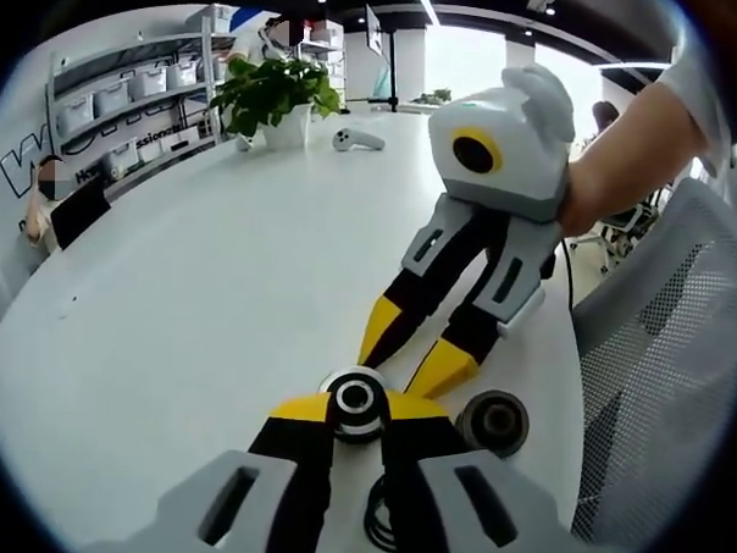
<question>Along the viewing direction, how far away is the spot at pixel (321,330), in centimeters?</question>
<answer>Close to 18 centimeters.</answer>
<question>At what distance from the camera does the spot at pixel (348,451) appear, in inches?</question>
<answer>Close to 5 inches.</answer>
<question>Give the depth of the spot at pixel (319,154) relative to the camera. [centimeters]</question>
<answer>Close to 57 centimeters.</answer>
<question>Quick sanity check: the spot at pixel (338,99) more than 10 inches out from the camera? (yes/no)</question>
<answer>yes</answer>
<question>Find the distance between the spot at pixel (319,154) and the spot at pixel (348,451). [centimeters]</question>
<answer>Straight line: 61 centimeters.</answer>
